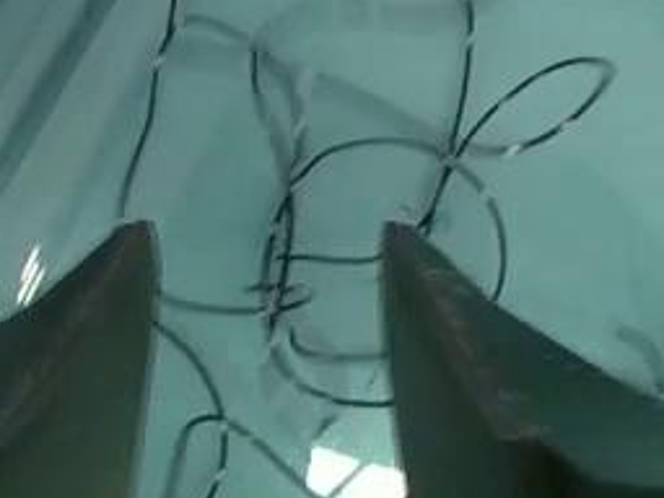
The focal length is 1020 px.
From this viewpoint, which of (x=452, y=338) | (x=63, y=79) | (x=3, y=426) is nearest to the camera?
(x=3, y=426)

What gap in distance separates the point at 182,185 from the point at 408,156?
64mm

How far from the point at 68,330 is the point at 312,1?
0.20m

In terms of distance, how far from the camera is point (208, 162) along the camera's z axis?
0.937 feet

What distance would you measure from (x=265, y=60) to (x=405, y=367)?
0.17m

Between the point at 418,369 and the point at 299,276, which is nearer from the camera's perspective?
the point at 418,369

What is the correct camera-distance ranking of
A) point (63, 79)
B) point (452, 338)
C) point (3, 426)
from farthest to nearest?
point (63, 79) → point (452, 338) → point (3, 426)

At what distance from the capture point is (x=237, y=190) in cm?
28.6

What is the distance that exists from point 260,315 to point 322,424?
0.03 m

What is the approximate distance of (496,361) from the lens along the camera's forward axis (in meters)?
0.10

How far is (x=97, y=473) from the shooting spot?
106mm

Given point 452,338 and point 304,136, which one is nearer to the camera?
point 452,338

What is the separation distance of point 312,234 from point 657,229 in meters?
0.10

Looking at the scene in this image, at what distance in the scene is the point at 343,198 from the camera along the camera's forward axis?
0.29 meters

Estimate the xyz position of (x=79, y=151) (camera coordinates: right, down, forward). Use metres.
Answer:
(-0.072, -0.028, 0.284)

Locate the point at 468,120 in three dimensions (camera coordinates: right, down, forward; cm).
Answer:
(3.8, -3.6, 28.7)

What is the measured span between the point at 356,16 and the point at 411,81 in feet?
0.08

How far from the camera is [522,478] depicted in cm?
6.9

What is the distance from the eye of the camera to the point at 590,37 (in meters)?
0.29

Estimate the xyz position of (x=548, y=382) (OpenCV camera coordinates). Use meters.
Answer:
(0.019, 0.011, 0.091)

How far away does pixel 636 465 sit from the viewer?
67mm

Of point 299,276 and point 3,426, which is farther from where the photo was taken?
point 299,276

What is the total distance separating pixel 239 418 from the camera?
28.6cm
